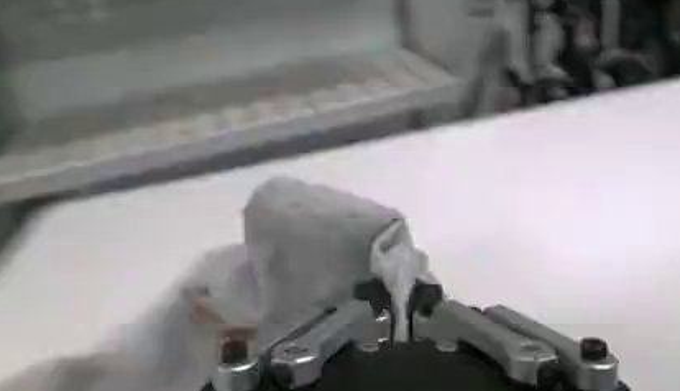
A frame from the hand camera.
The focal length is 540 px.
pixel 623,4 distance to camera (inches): 48.2
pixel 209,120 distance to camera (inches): 41.0
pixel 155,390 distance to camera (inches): 13.8
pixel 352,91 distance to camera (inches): 43.1
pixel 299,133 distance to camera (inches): 39.6
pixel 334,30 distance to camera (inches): 51.9
